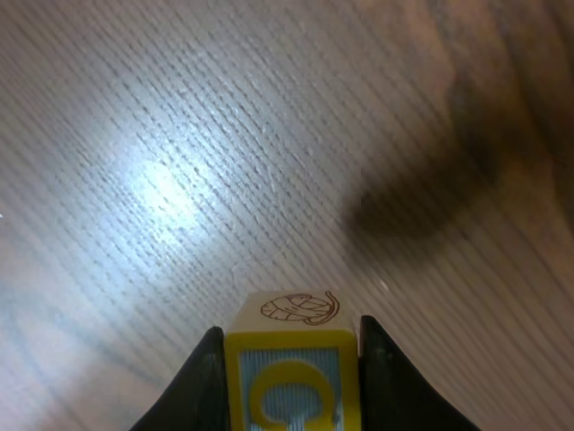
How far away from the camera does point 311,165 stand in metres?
0.142

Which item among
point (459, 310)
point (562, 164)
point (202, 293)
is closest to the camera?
point (562, 164)

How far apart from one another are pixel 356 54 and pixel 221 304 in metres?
0.116

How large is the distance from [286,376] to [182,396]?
0.026m

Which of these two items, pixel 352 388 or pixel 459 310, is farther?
pixel 459 310

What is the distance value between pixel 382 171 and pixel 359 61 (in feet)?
0.125

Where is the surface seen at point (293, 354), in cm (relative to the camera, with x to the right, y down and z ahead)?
(0.1, 3.0, 8.2)

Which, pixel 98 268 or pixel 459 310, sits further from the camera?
pixel 98 268

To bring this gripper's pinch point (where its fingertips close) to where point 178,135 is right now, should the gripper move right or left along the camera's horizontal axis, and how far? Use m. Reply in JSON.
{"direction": "left", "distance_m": 0.040}

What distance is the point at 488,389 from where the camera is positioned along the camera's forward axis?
0.540 ft

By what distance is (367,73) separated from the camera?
0.416ft

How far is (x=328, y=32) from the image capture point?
12.4 centimetres

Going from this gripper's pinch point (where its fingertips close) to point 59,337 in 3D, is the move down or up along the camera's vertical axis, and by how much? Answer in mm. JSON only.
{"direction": "down", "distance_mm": 30}

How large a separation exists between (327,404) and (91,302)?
14.8cm

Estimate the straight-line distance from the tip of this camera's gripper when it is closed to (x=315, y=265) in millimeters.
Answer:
65

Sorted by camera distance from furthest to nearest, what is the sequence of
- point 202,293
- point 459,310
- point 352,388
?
point 202,293 > point 459,310 > point 352,388

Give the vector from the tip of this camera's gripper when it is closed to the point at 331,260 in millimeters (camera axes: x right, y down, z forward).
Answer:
(20, -17, 60)

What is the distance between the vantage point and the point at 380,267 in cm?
15.2

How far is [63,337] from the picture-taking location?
20.1 cm

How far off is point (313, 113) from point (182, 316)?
0.111 m

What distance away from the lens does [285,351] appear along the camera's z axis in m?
0.082

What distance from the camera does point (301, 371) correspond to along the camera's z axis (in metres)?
0.082

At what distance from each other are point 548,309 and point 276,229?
0.350 ft

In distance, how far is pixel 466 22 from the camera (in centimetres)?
11.6

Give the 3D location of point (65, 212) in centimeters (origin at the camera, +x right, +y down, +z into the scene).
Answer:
(-9.9, -0.1, 17.0)

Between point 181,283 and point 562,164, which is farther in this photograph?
point 181,283

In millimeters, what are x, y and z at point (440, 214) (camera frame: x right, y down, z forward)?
(55, 0, 140)
